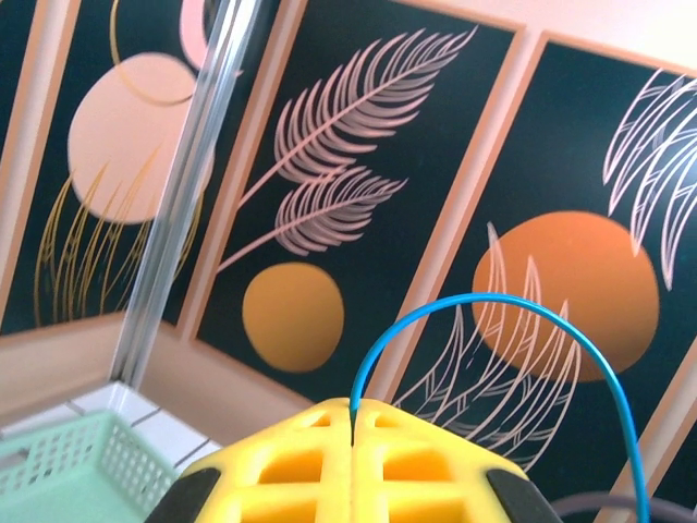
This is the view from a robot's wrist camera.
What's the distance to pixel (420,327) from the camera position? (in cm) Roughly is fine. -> 63 cm
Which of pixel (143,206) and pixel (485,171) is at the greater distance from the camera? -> pixel (143,206)
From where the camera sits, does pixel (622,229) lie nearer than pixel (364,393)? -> yep
